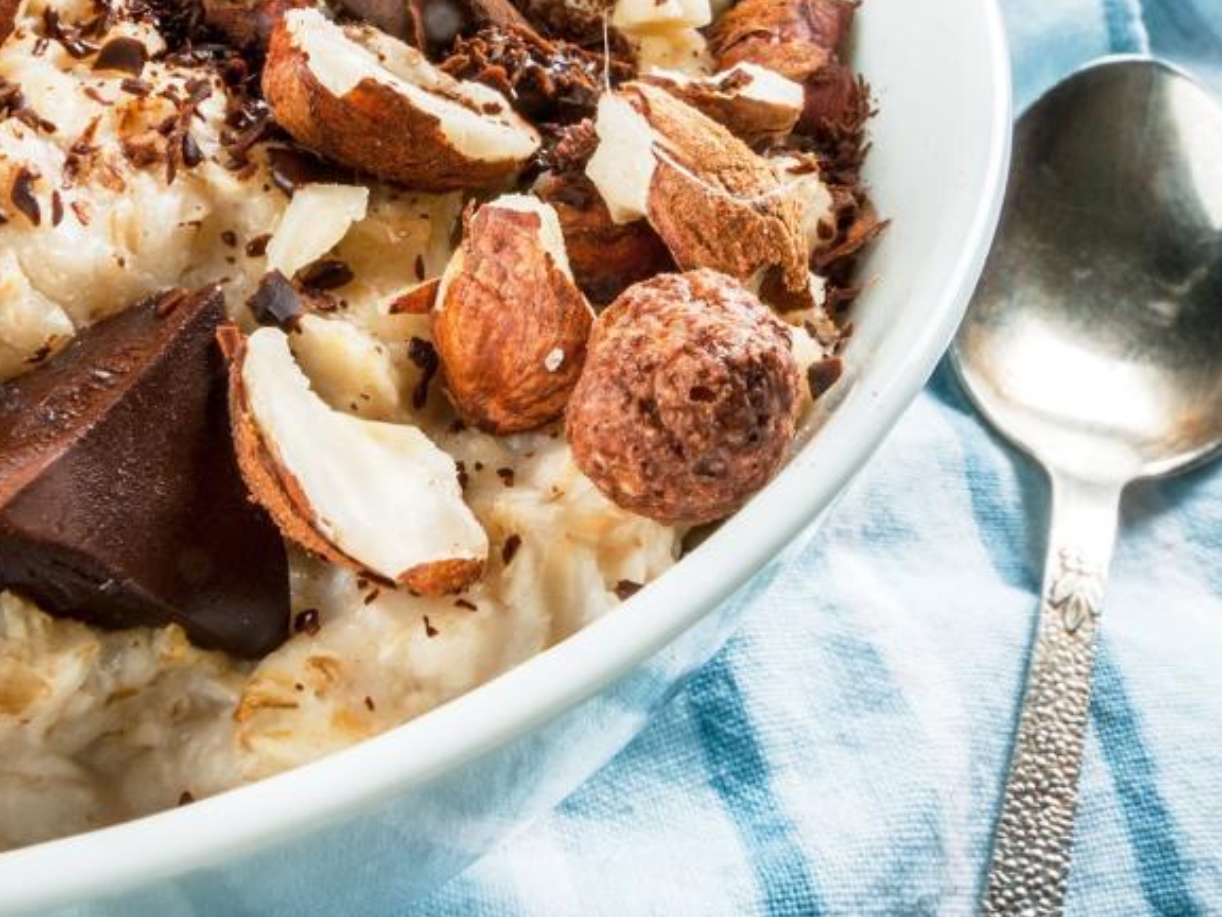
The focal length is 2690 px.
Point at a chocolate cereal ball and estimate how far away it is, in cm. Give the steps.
Location: (684, 398)
Endpoints: (646, 516), (730, 277)
Size in pixels = √((730 - 646)² + (516 - 277)²) = 253 px
Physical size ≈ 1.6 cm
Depth = focal length × physical size / size in pixels = 2690 × 1.6 / 253 = 17.0 cm
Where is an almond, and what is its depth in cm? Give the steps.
Location: (346, 476)
Endpoints: (219, 340), (472, 582)
Size in pixels = √((472 - 219)² + (582 - 340)²) = 350 px
Physical size ≈ 2.2 cm
Depth = focal length × physical size / size in pixels = 2690 × 2.2 / 350 = 16.9 cm
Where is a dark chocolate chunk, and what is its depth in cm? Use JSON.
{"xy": [107, 487], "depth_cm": 16.4}
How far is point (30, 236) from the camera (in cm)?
17.8
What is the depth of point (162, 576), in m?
0.164
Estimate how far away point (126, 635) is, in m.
0.168
